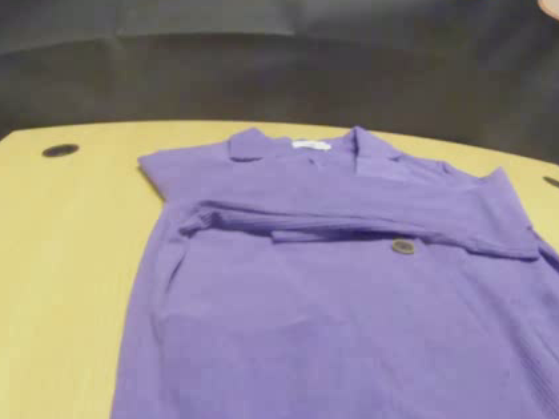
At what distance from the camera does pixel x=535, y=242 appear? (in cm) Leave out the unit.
43.1
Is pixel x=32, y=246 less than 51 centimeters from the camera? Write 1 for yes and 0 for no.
1
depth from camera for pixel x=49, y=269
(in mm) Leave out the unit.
331
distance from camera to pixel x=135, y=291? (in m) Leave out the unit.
0.305
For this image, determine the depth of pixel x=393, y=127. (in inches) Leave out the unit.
32.4
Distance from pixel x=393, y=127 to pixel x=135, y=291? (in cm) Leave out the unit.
67.3
